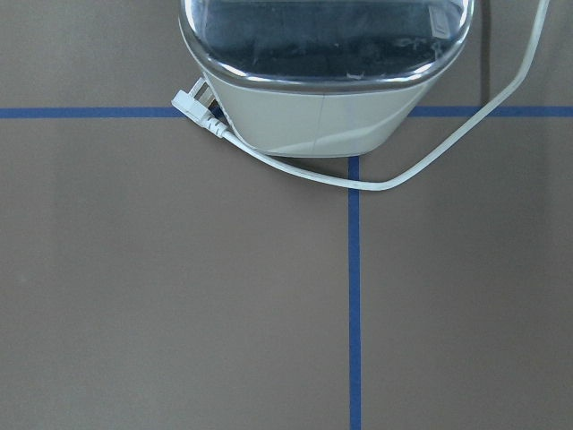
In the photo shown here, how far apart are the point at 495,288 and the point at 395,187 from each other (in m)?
0.13

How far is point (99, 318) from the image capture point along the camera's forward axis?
38.2 centimetres

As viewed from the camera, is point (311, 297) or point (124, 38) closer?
point (311, 297)

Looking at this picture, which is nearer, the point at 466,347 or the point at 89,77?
the point at 466,347

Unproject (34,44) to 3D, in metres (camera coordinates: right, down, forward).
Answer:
(-0.246, -0.168, 0.404)

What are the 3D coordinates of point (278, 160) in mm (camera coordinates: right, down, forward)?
(-7, -51, 382)

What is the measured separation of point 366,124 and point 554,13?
27.4 cm

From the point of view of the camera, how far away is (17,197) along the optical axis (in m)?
0.39

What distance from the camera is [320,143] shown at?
1.025 ft

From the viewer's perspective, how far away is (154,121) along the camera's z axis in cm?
39.4

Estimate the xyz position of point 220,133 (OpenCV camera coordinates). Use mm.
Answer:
(-59, -74, 370)

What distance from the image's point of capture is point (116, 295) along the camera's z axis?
38.3 cm

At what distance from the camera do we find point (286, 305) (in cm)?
37.7

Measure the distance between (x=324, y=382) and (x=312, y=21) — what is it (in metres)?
0.30

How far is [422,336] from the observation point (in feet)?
1.22

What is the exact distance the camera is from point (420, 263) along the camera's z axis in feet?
1.23

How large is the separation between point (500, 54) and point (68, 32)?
41.4cm

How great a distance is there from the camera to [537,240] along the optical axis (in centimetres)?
37.4

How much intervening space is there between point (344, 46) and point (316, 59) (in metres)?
0.01

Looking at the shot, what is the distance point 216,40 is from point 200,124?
0.17 metres
